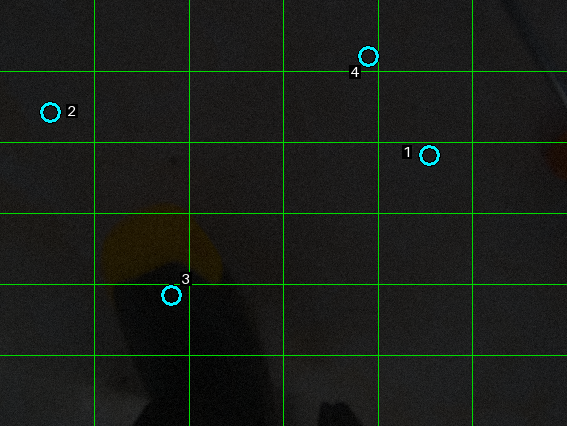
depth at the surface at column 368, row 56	3.6 inches.
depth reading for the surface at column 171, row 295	2.7 inches.
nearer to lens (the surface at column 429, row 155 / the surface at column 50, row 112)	The surface at column 50, row 112.
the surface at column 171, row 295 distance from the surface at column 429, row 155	2.8 inches.
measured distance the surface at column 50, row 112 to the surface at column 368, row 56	2.9 inches.
